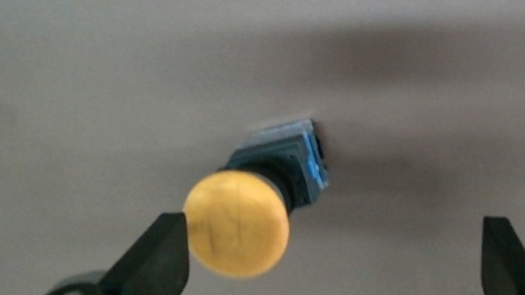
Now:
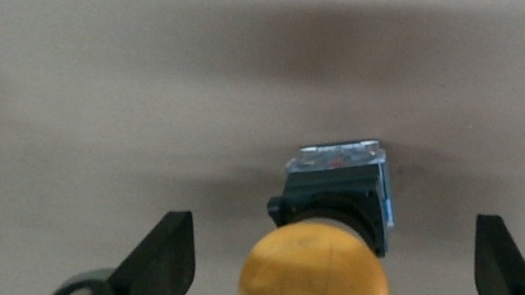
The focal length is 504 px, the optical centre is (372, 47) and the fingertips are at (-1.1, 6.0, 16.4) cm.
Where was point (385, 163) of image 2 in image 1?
[312, 136]
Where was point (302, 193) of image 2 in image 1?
[241, 162]
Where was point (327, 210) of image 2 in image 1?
[251, 167]
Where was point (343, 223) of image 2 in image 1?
[260, 174]
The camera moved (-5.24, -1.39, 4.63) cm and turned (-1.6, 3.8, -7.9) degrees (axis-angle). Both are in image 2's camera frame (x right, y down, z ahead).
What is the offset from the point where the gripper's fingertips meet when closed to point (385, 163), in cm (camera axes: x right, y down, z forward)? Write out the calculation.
Same point in image 1: (312, 136)
Lens distortion: small
Corrected for the turn = (312, 136) rotated by (1.6, -3.8, 7.9) degrees = (267, 111)
Parallax in x = 267 - 385 = -118 px
Pixels from centre = 267 - 372 = -105 px
Depth = (focal length * move right - pixels from centre * move ahead) / parallax = (504 * (-5.24) - (-105) * 4.63) / (-118) = (-2640.96 - (-486.15)) / (-118) = -2154.81 / (-118) = 18.3 cm
Right of the camera = (x - centre x) * depth / focal length = (385 - 372) * 18.3 / 504 = 0.5 cm
Down from the camera = (y - centre y) * depth / focal length = (163 - 47) * 18.3 / 504 = 4.2 cm
From the fingertips = (right, down, depth) - fingertips = (0.5, 4.2, 18.3) - (-1.1, 6.0, 16.4) = (1.6, -1.8, 1.9) cm
Would closing now pinch that exact spot? no
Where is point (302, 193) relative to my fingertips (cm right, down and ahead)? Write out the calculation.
Same point in image 1: (241, 162)
Lens distortion: small
Corrected for the turn = (241, 162) rotated by (1.6, -3.8, 7.9) degrees = (192, 128)
Parallax in x = 192 - 302 = -110 px
Pixels from centre = 192 - 372 = -180 px
Depth = (focal length * move right - pixels from centre * move ahead) / parallax = (504 * (-5.24) - (-180) * 4.63) / (-110) = (-2640.96 - (-833.4)) / (-110) = -1807.56 / (-110) = 16.4 cm
Right of the camera = (x - centre x) * depth / focal length = (302 - 372) * 16.4 / 504 = -2.3 cm
Down from the camera = (y - centre y) * depth / focal length = (193 - 47) * 16.4 / 504 = 4.8 cm
From the fingertips = (right, down, depth) - fingertips = (-2.3, 4.8, 16.4) - (-1.1, 6.0, 16.4) = (-1.2, -1.2, 0.0) cm
Would closing now pinch that exact spot? maybe
